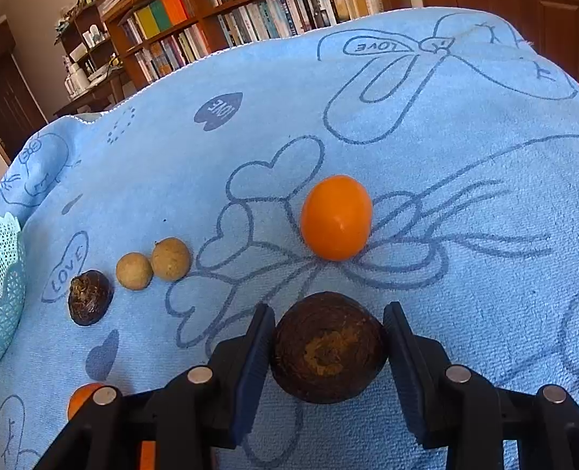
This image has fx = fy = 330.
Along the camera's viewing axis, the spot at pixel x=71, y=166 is 45 cm out.
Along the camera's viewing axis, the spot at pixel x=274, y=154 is 24 cm out.
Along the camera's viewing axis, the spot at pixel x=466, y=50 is 25 cm out.
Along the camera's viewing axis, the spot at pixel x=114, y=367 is 17 cm out.
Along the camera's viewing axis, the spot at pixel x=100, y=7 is 173 cm out.
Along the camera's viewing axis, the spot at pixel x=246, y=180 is 24 cm out.
